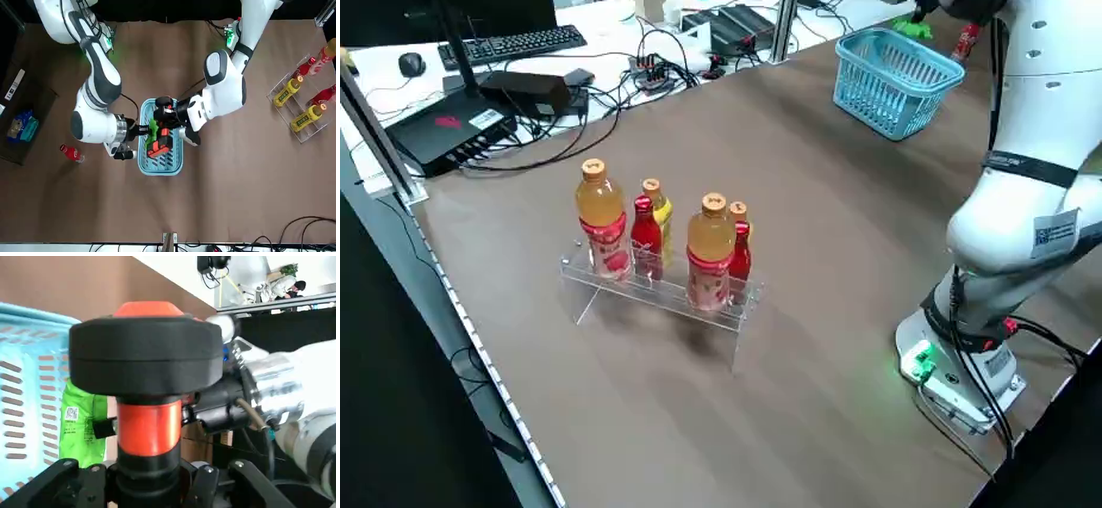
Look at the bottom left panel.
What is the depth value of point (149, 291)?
70.9 cm
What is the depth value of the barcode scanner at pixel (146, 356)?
7.3 cm
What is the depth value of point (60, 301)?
45.4 cm
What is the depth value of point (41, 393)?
40.5 cm
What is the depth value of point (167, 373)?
7.5 cm
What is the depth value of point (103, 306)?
55.2 cm
